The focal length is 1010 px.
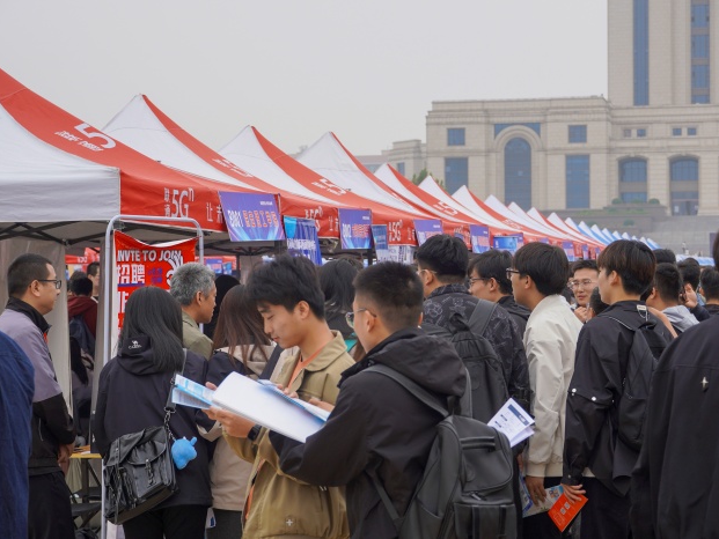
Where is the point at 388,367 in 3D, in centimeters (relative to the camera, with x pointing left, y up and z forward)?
(-8, -27, 282)

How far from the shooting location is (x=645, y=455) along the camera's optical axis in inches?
118

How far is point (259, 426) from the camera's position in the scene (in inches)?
122

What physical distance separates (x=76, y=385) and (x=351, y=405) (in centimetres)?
472

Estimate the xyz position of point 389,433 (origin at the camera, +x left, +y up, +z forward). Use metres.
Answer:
(-0.08, -0.45, 2.75)

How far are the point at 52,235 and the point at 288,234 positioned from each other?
1.97 meters

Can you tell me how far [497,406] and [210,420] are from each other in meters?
1.23

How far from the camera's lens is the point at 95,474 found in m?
6.38

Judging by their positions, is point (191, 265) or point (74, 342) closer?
point (191, 265)

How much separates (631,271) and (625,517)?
1045 millimetres

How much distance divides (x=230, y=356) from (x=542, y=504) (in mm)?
1609

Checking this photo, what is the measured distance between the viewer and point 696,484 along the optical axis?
274cm

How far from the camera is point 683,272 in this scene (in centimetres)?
775

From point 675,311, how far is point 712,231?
219 feet

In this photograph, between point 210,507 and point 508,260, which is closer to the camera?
point 210,507

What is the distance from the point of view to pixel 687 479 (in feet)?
9.05

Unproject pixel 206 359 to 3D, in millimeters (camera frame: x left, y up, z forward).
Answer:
(687, -403, 4550)

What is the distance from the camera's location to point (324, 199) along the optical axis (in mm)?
10517

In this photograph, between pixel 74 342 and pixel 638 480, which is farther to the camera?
pixel 74 342

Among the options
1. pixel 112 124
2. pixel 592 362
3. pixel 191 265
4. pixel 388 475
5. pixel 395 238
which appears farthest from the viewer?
pixel 395 238

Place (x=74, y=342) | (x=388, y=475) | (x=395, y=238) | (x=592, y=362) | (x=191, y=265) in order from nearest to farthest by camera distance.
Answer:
(x=388, y=475) → (x=592, y=362) → (x=191, y=265) → (x=74, y=342) → (x=395, y=238)

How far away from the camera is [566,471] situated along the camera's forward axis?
167 inches

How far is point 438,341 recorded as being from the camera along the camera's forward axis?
2.89m
